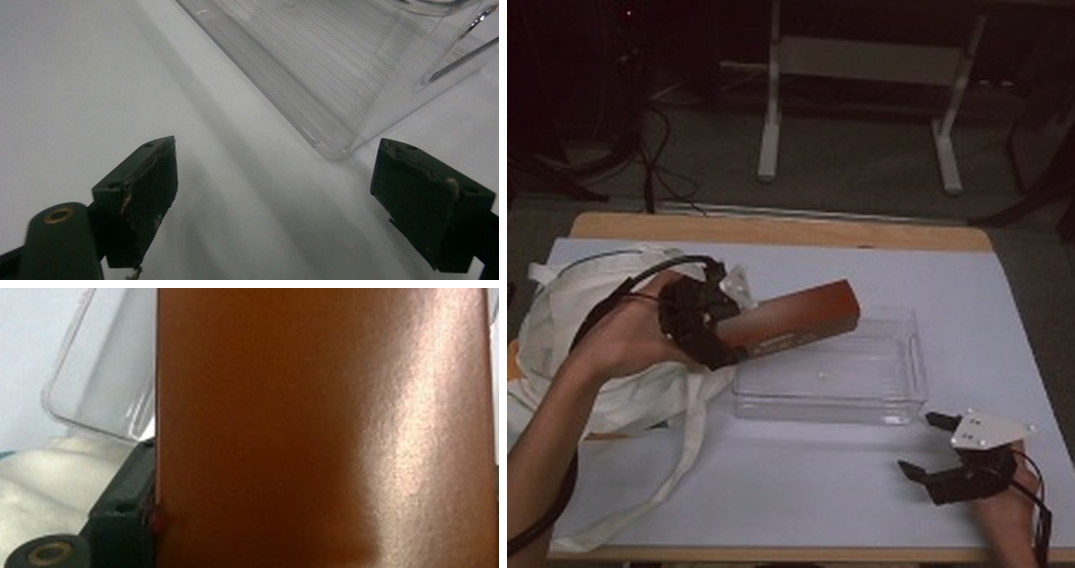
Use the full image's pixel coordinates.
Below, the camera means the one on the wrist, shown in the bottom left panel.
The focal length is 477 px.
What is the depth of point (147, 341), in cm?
27.0
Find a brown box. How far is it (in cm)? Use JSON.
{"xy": [320, 444], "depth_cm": 7.8}
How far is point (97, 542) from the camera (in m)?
0.074
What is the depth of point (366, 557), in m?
0.077
